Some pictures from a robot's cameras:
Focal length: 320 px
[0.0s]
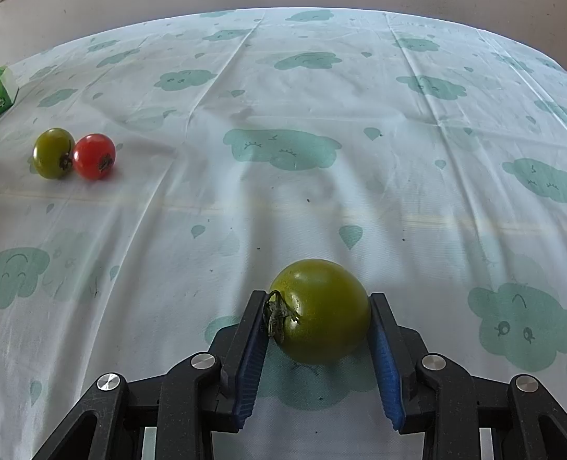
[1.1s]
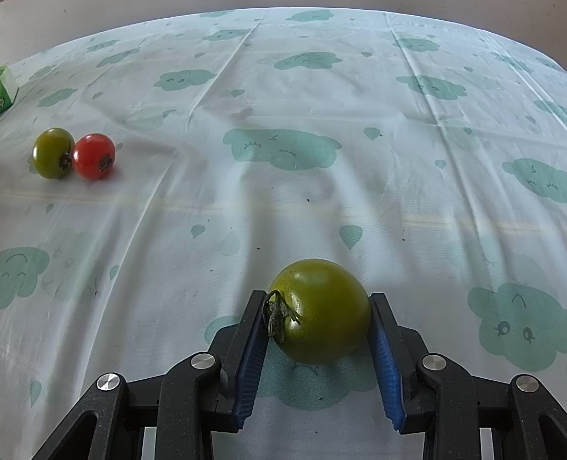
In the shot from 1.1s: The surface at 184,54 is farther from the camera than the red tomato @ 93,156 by 5.6 inches.
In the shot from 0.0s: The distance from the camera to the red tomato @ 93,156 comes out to 6.9 inches.
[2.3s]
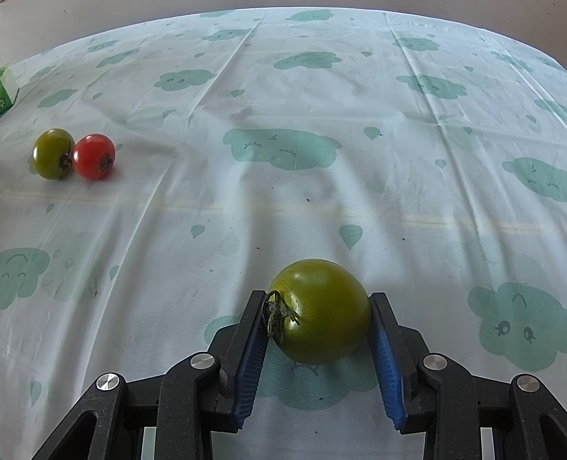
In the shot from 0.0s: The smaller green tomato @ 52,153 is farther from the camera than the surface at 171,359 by 2.3 inches.
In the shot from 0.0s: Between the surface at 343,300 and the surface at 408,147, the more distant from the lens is the surface at 408,147.
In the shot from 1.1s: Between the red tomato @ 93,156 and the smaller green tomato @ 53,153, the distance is 1.6 inches.
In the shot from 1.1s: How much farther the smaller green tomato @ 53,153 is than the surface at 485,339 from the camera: 2.6 inches.
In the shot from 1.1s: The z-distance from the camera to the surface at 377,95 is 9.1 inches.
